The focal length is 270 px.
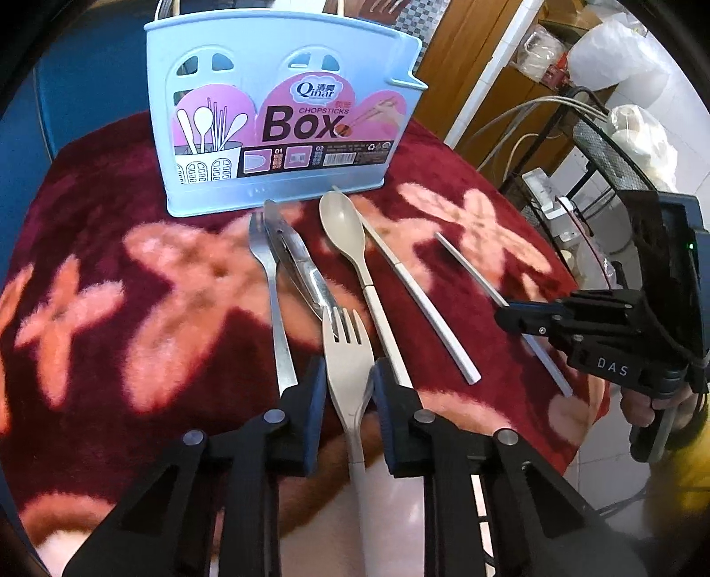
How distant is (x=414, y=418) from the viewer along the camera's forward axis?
0.077 metres

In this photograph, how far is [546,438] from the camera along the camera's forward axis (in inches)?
5.46

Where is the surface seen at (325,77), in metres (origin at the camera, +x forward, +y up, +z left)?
(0.118, 0.124, 0.017)

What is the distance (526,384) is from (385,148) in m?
0.209

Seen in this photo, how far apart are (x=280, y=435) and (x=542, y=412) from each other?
0.181 m

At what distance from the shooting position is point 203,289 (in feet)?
0.443

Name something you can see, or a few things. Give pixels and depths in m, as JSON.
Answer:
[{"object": "beige fork", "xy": [349, 359], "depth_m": 0.125}, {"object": "blue box", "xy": [283, 111], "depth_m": 0.128}]

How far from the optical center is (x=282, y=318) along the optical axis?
0.139m

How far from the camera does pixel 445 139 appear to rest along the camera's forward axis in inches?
53.28

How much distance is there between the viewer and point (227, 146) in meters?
0.133

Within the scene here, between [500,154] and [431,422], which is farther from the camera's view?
[500,154]

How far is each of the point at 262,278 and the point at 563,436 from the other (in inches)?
9.59

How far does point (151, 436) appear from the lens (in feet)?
0.283

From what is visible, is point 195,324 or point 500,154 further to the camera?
point 500,154

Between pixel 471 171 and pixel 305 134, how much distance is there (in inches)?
10.62

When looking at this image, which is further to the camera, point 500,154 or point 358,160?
point 500,154

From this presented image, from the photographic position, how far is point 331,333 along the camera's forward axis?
130 mm

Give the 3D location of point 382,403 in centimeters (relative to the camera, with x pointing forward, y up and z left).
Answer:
(9.2, -3.8, -1.0)
